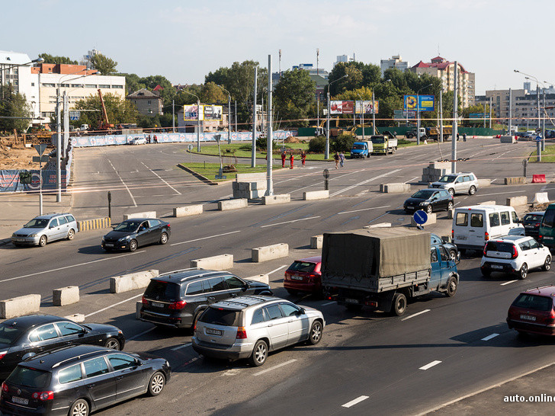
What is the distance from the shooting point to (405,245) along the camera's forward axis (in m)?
18.8

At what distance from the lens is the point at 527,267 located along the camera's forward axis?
24295mm

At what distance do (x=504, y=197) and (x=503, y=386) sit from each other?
3295 centimetres

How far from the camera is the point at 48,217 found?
108ft

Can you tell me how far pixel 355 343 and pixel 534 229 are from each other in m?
18.0

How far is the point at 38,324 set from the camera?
1419 cm

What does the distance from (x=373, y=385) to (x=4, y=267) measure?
19714 mm

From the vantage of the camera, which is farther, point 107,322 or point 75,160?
point 75,160

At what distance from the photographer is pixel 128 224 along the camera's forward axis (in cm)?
3078

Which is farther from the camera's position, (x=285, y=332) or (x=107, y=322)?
(x=107, y=322)

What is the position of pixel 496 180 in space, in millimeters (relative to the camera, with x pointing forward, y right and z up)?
(54469, 18836, 2391)

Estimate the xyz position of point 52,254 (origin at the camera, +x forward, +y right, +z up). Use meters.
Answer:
(29.98, -10.59, -2.17)

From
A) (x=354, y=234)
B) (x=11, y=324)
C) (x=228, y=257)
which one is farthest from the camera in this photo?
(x=228, y=257)

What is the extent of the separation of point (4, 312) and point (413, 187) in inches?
1476

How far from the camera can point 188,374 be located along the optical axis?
1409 cm

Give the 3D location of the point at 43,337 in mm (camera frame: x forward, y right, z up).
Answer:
(14059, -5152, -2866)

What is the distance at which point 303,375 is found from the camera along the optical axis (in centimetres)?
1379

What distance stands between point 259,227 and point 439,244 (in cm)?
1495

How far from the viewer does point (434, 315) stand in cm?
1896

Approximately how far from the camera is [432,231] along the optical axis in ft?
109

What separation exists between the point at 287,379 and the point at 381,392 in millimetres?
2074

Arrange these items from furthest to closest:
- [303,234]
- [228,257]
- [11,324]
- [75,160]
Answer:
1. [75,160]
2. [303,234]
3. [228,257]
4. [11,324]
